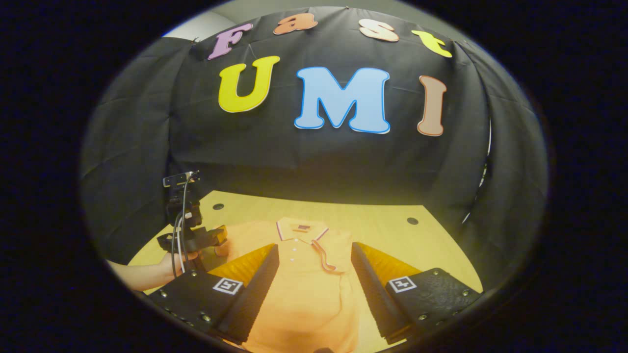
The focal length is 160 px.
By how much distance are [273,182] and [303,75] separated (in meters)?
0.52

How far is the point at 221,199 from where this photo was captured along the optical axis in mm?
635

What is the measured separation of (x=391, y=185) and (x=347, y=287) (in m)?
0.50

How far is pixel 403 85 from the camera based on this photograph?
0.43 m

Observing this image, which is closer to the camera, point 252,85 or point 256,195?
point 252,85

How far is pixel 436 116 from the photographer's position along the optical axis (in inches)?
17.61

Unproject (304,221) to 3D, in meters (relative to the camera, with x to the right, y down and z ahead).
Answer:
(-0.034, 0.161, 0.533)

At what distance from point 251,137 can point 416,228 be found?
0.79 meters

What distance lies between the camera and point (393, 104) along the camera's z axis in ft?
1.54

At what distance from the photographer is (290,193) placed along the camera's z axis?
68.5 cm

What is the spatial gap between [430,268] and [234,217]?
704 mm

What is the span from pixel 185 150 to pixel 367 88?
3.094 feet

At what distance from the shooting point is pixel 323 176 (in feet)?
2.08

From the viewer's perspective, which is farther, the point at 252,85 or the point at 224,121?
the point at 224,121

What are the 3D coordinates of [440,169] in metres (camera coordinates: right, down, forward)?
(0.595, -0.062, 0.557)

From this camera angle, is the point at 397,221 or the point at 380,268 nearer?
the point at 380,268

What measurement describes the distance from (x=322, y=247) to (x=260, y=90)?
679 millimetres

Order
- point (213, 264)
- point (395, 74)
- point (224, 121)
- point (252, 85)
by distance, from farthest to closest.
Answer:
point (224, 121)
point (252, 85)
point (395, 74)
point (213, 264)

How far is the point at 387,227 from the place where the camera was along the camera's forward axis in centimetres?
51.1

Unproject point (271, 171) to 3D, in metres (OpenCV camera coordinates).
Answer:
(-0.180, -0.046, 0.643)

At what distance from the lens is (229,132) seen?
58.9 centimetres

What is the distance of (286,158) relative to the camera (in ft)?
2.01

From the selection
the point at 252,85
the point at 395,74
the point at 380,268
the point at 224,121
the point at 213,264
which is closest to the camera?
the point at 380,268
